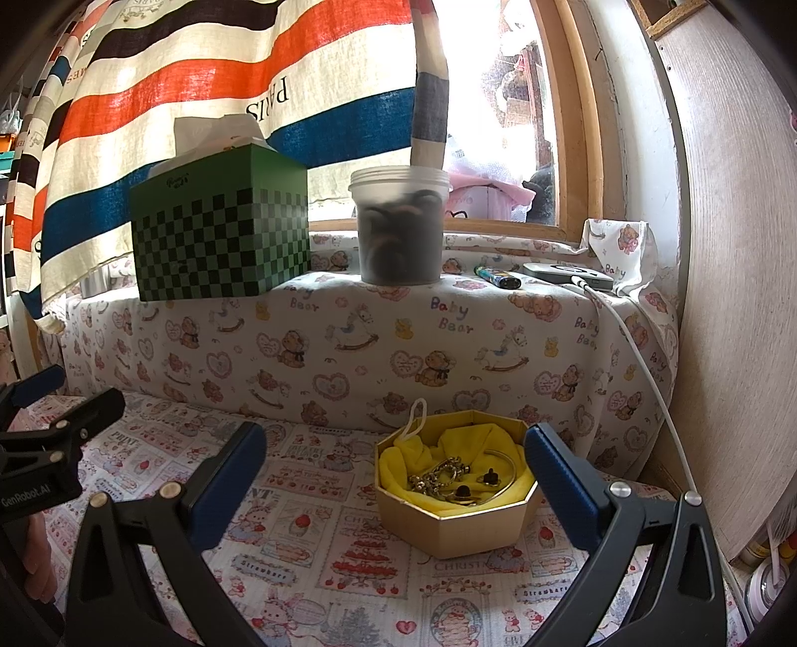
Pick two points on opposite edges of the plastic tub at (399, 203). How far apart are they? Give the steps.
Physical size ~ 7.5 cm
Opposite edges: (357, 225), (442, 225)
Apparent size = 442 - 357 = 85 px
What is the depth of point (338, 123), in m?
0.26
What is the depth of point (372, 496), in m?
0.21
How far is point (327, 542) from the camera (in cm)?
16.5
